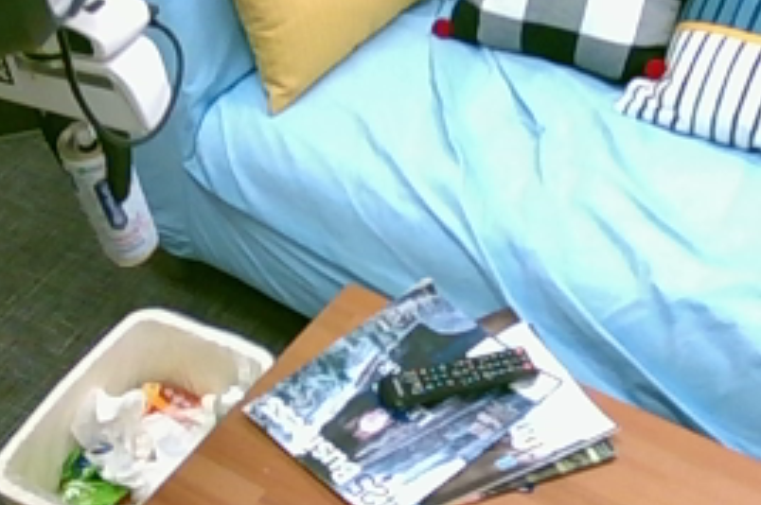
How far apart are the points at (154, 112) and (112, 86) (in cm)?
4.1
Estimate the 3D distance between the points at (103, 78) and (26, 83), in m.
0.097
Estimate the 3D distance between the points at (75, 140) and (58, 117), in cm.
3.4
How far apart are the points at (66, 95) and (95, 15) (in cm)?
9.6
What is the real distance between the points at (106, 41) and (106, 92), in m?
0.062
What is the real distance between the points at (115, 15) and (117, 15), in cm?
0.2
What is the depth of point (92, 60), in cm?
90.2
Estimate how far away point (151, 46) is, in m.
0.920
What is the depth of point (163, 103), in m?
0.941
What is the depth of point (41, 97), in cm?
98.6
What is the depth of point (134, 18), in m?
0.899
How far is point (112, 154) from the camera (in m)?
1.003
